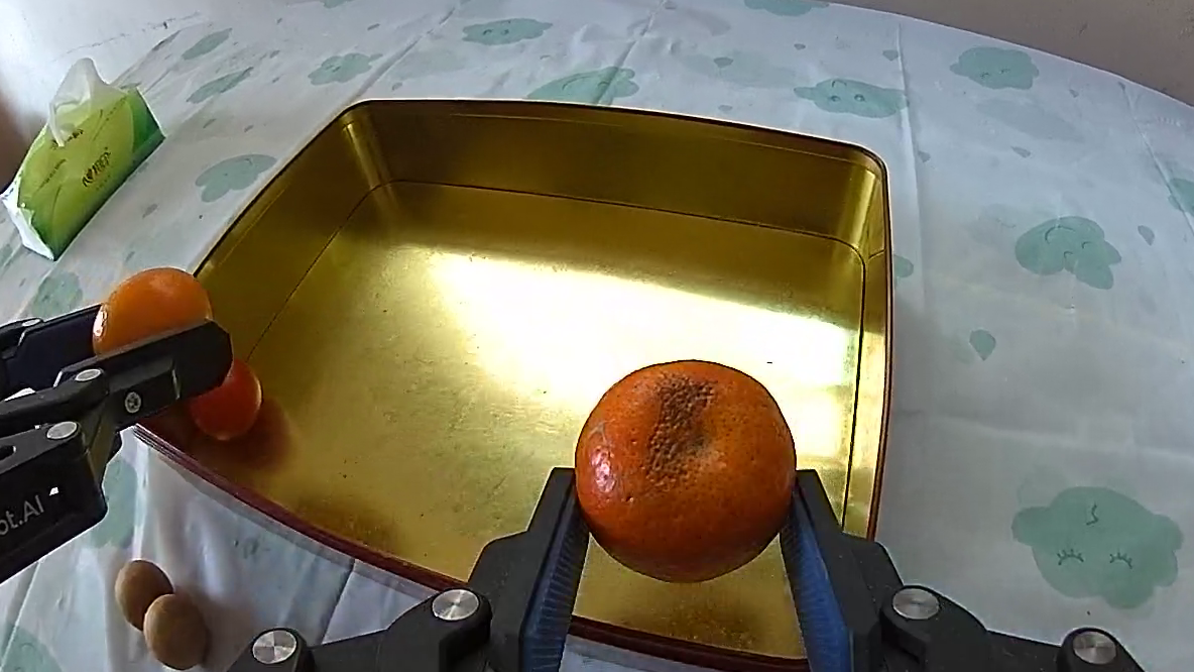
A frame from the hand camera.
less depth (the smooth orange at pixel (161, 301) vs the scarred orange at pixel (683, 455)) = scarred orange
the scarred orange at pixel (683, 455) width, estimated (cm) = 4
